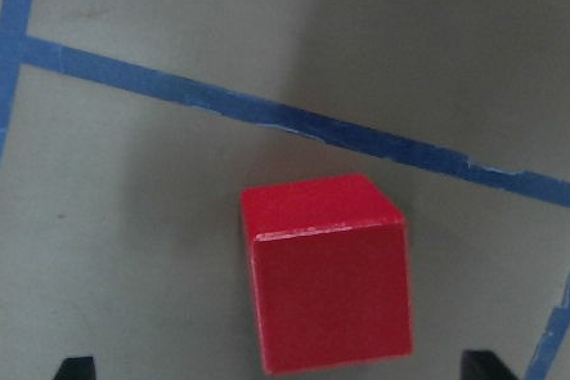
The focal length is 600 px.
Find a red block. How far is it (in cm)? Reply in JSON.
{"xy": [324, 237], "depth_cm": 16.6}
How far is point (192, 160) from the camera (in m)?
0.213
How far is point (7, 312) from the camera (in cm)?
22.3
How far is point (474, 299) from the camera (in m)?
0.236
